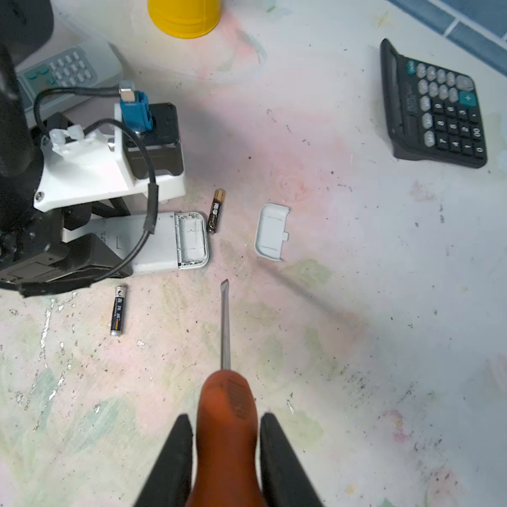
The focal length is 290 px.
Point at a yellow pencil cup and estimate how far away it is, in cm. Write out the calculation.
Pixel: (182, 18)
Opposite edges: (151, 19), (219, 19)
Size in the image = 219 - 151 = 68 px
Real size ≈ 8.1 cm
Depth = focal length · real size / size in the image = 290 · 8.1 / 68 = 34.5 cm
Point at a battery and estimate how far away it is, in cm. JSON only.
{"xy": [120, 289], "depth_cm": 27.5}
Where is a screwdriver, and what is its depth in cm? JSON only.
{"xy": [227, 484], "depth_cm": 6.9}
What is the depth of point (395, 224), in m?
0.319
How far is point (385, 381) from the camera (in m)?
0.280
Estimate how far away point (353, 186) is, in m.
0.324
